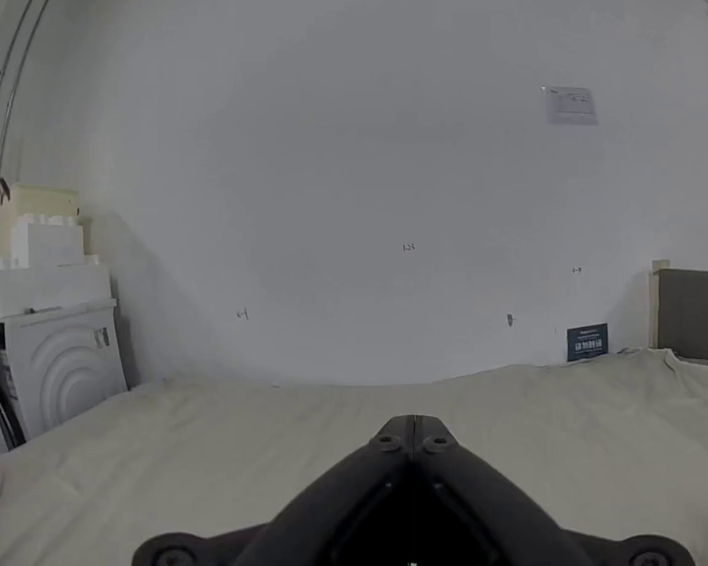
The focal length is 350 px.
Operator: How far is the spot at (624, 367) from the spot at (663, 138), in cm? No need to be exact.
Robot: 97 centimetres
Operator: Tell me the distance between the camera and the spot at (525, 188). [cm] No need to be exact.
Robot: 108 centimetres
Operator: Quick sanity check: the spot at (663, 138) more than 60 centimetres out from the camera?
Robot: yes
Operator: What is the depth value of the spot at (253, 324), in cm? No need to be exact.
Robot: 128 centimetres
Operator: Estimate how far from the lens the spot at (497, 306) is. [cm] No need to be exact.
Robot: 113 centimetres
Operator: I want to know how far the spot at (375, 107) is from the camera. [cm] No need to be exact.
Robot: 115 centimetres
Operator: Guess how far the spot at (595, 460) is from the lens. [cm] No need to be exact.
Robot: 49 centimetres
